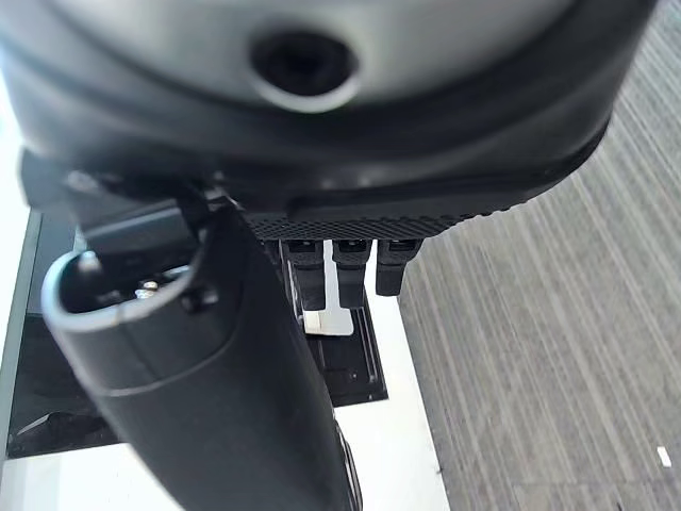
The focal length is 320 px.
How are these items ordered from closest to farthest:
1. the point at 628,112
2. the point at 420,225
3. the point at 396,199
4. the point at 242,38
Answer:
the point at 242,38
the point at 396,199
the point at 420,225
the point at 628,112

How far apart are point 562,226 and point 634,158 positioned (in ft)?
0.52

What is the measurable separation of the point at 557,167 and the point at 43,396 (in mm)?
482

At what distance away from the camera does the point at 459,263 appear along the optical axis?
811 millimetres

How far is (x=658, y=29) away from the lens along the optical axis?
55.2 centimetres

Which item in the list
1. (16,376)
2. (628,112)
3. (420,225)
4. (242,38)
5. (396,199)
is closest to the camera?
(242,38)

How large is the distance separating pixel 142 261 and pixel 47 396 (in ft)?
1.42

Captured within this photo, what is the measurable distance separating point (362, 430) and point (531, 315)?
1.377 ft

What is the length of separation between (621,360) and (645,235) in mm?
217

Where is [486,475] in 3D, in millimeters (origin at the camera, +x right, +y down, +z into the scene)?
(324, 455, 708)

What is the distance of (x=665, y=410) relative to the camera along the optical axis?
0.50 meters

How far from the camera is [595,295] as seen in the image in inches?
23.36

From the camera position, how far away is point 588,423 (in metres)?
0.58

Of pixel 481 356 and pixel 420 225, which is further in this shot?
pixel 481 356

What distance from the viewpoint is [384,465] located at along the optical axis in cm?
62.9

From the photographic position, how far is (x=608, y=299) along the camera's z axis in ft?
1.90

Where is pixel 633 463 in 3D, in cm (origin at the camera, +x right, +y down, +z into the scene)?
(48.8, 32.4, 52.6)

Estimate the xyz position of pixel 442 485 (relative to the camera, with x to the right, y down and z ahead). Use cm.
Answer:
(22.3, 47.2, 69.9)

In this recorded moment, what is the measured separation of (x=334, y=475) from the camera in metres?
0.07

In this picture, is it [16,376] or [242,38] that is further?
[16,376]

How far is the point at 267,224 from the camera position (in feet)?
0.25

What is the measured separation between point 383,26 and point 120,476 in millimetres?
514

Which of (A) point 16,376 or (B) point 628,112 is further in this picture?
(B) point 628,112
